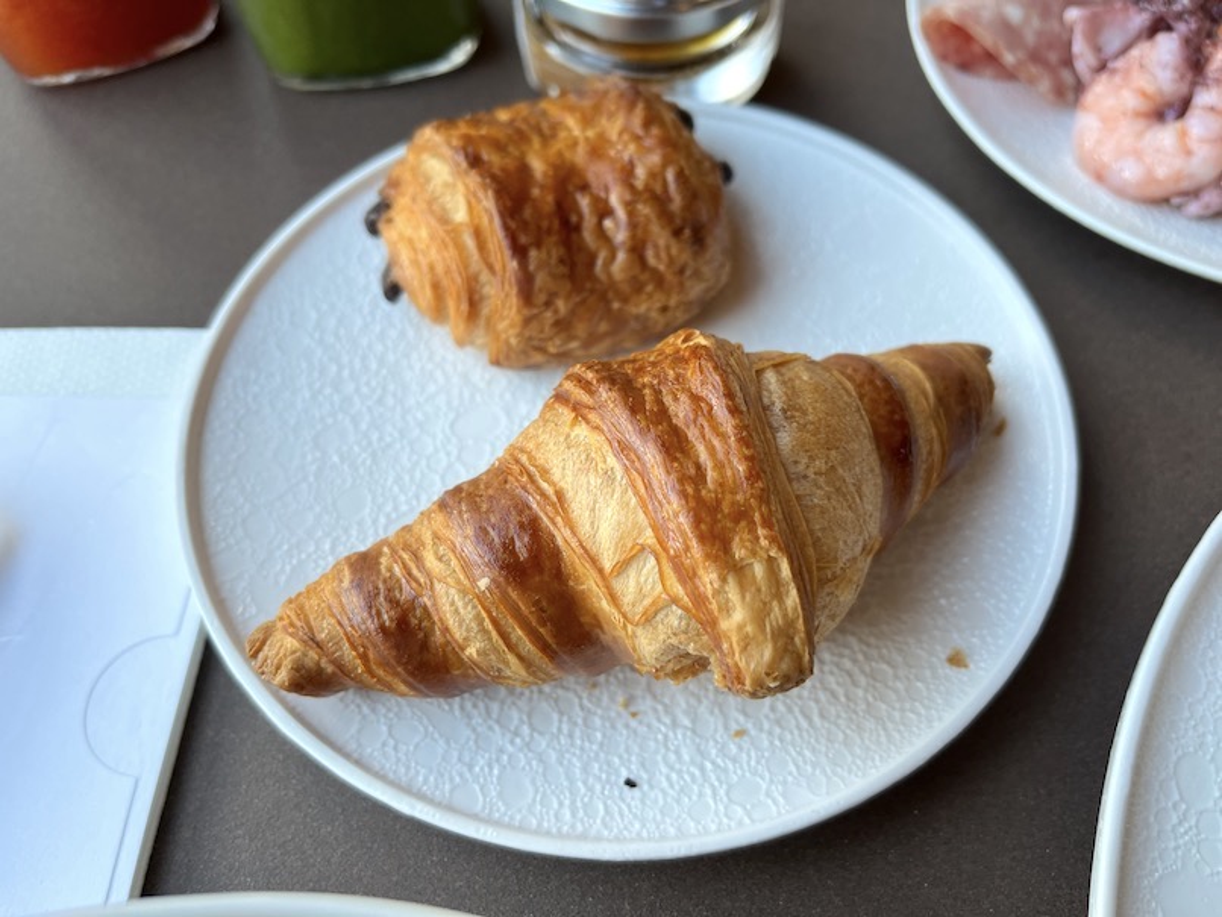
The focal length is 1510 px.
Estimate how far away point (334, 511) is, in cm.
36.5
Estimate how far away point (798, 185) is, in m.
0.41
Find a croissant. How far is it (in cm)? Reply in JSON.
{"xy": [648, 525], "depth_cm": 29.9}
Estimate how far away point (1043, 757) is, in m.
0.33
